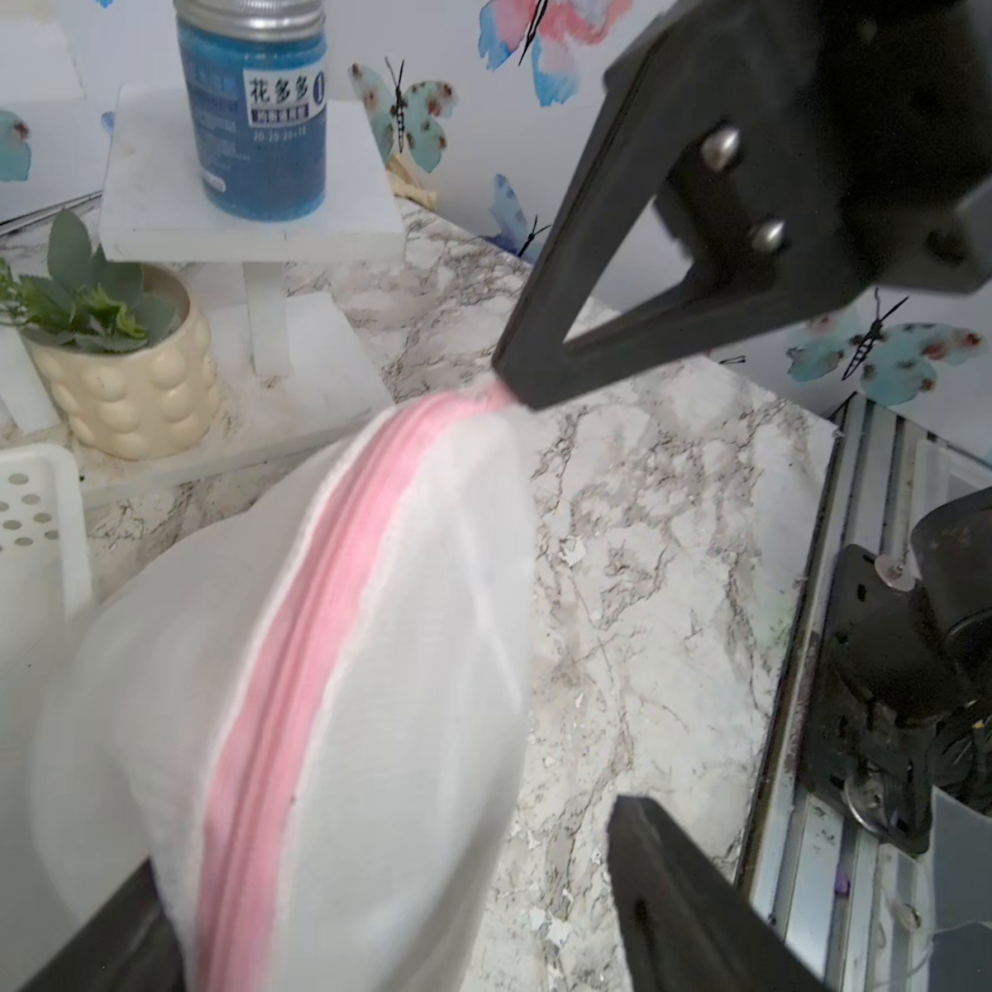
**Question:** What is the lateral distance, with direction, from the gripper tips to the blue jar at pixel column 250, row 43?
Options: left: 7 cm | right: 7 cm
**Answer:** left: 7 cm

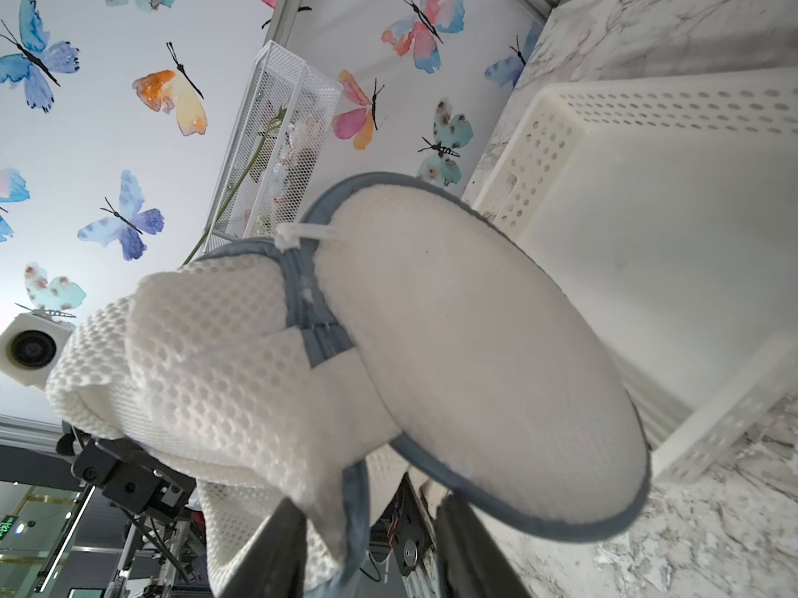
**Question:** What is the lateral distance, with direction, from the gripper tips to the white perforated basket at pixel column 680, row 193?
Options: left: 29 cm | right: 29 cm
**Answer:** right: 29 cm

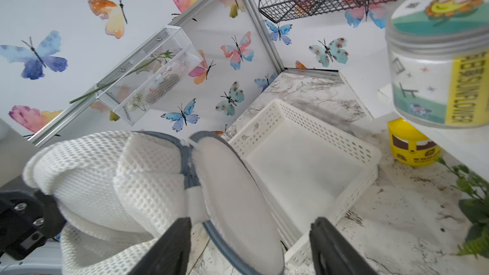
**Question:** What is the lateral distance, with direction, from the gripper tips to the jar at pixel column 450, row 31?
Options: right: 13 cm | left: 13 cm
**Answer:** right: 13 cm

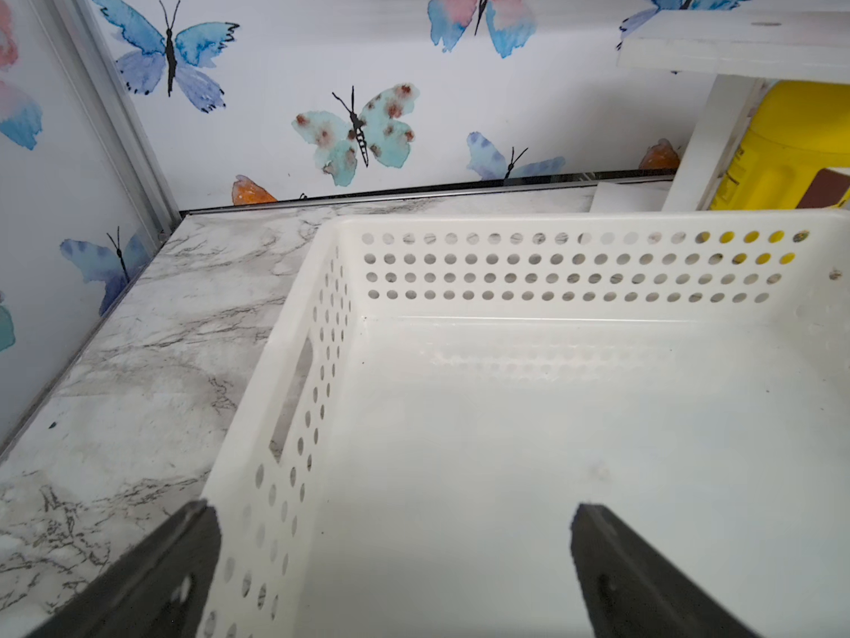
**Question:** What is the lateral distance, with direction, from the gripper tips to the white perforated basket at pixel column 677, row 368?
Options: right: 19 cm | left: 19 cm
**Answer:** right: 19 cm

